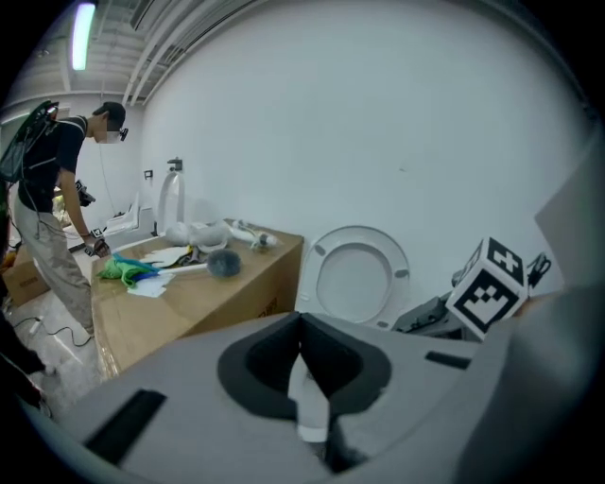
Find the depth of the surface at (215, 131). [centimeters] 76.9 centimeters
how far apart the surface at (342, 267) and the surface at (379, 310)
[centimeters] 19.2 centimeters
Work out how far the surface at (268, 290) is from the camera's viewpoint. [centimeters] 51.3 centimeters
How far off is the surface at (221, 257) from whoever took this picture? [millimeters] 376 millimeters
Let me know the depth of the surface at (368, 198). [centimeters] 56.3 centimeters
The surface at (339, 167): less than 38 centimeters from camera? Nope
